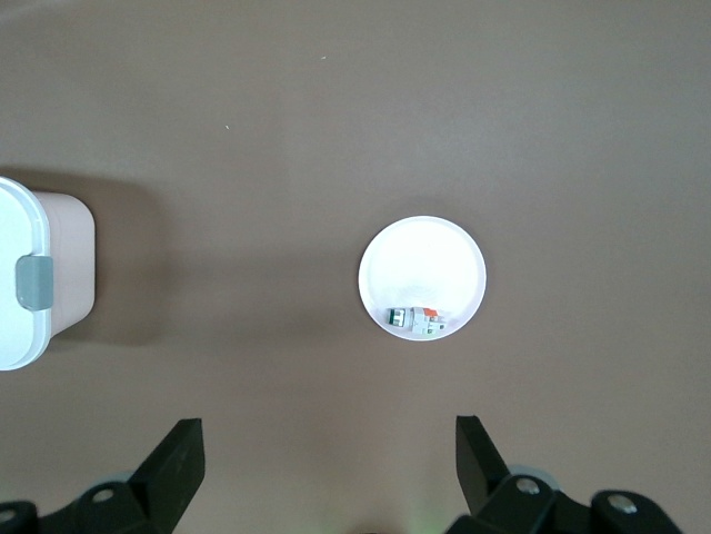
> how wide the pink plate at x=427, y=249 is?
186 mm
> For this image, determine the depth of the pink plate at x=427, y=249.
626 mm
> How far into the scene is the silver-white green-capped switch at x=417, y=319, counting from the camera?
617 mm
